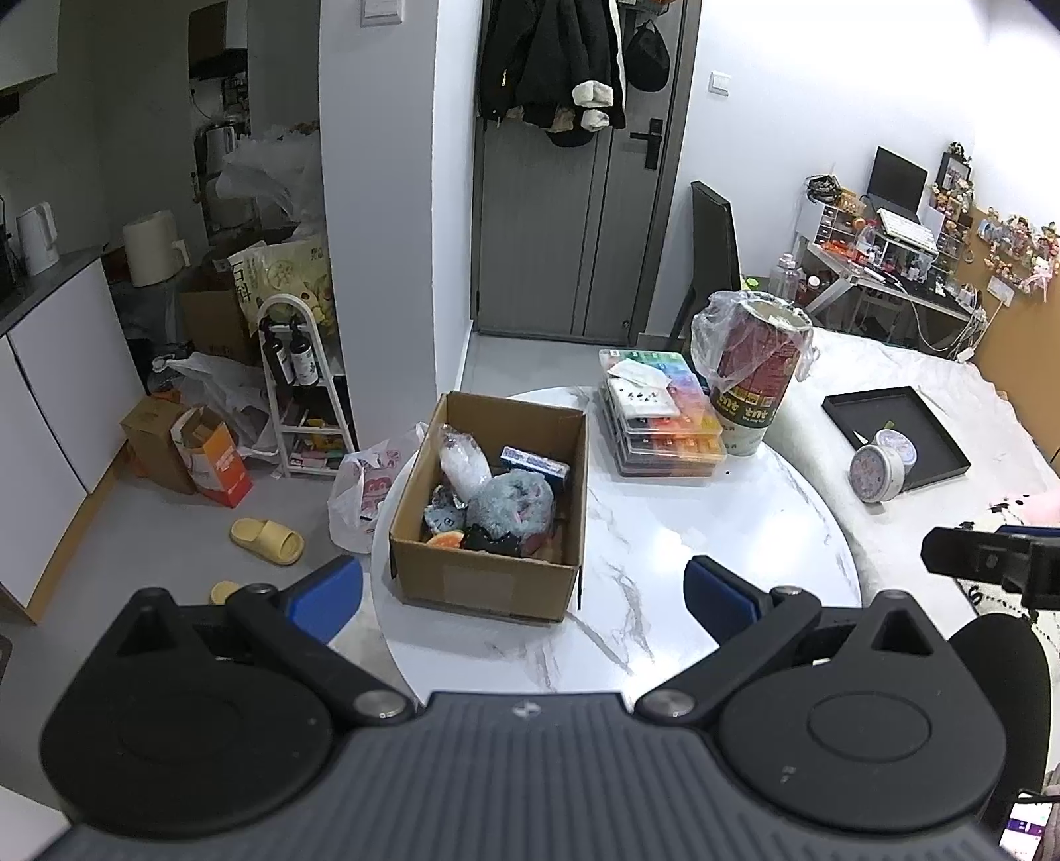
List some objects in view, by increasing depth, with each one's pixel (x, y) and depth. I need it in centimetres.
1. brown cardboard box: [540, 587], 38.8 cm
2. white plastic bag: [467, 469], 48.1 cm
3. white plastic bag: [737, 332], 54.1 cm
4. white plastic bag: [279, 166], 96.7 cm
5. black tray: [940, 458], 102.9 cm
6. white plastic bag: [364, 479], 109.1 cm
7. yellow slipper: [221, 591], 109.3 cm
8. brown cardboard box: [147, 428], 119.4 cm
9. yellow slipper: [273, 542], 121.2 cm
10. white step ladder: [326, 375], 121.7 cm
11. white plastic bag: [236, 391], 131.0 cm
12. brown cardboard box: [214, 320], 142.2 cm
13. black laptop: [896, 185], 151.3 cm
14. black chair: [716, 268], 165.0 cm

